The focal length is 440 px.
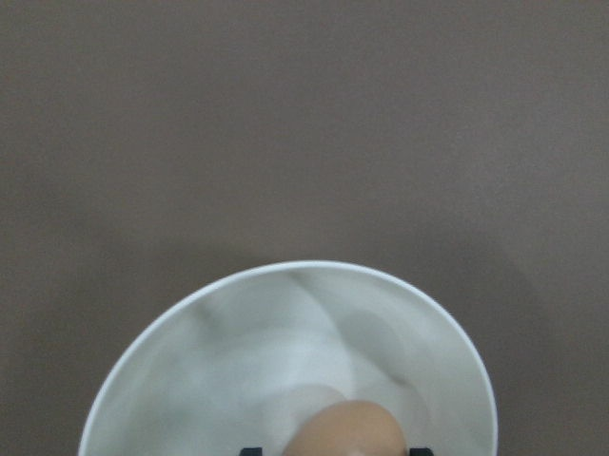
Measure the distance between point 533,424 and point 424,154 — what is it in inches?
4.97

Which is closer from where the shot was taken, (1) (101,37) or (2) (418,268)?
(1) (101,37)

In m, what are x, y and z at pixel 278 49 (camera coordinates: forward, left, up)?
(0.152, 0.009, 0.062)

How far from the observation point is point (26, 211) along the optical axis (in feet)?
0.468

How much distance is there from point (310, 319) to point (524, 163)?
104 mm

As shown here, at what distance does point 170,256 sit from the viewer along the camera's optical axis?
0.154 meters

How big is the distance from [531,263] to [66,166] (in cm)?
17.8

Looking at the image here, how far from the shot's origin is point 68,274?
148mm

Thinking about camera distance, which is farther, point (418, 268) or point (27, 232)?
point (418, 268)

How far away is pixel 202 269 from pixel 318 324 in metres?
0.046

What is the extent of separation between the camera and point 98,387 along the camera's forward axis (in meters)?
0.154

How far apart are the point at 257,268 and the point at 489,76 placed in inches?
4.46

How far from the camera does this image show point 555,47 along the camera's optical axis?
0.172m

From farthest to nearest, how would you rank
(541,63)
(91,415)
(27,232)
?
1. (541,63)
2. (27,232)
3. (91,415)

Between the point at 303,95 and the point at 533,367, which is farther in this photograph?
the point at 533,367

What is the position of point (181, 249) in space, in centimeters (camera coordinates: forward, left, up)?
(15.4, 4.3, -0.7)

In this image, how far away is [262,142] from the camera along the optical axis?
15.5 cm

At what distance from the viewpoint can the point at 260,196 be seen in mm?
157

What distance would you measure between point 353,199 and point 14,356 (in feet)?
0.421

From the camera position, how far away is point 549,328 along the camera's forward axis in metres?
0.186

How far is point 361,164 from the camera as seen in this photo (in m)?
0.162

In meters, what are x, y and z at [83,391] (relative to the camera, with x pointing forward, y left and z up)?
(0.153, 0.077, -0.056)

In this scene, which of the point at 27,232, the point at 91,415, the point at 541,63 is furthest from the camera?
the point at 541,63
